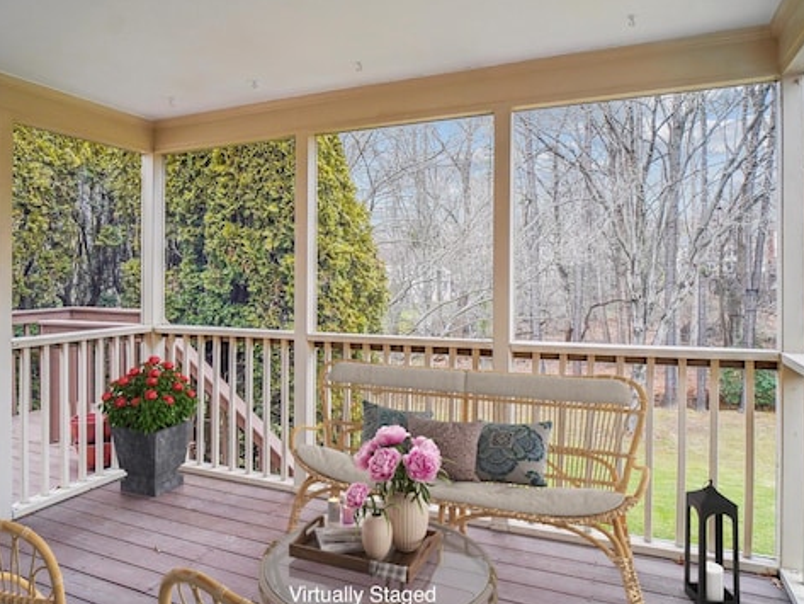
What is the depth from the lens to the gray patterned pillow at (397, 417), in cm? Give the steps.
Edge pixels: (362, 414), (432, 416)
Real span parallel to the image plane ≈ 37.4 cm
Apparent span = √((432 - 362)² + (416 - 414)²) = 70 px
Focal length ≈ 570 px
Depth = focal length · real span / apparent span = 570 · 37.4 / 70 = 304.5 cm
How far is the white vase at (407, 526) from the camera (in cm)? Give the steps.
Edge pixels: (405, 494), (405, 552)
Real span parallel to the image plane ≈ 20.1 cm
Apparent span = 552 - 494 = 58 px
Depth = focal length · real span / apparent span = 570 · 20.1 / 58 = 197.5 cm
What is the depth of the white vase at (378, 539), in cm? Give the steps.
Edge pixels: (378, 514), (377, 559)
Real span parallel to the image plane ≈ 15.1 cm
Apparent span = √((378 - 377)² + (559 - 514)²) = 45 px
Depth = focal length · real span / apparent span = 570 · 15.1 / 45 = 191.3 cm
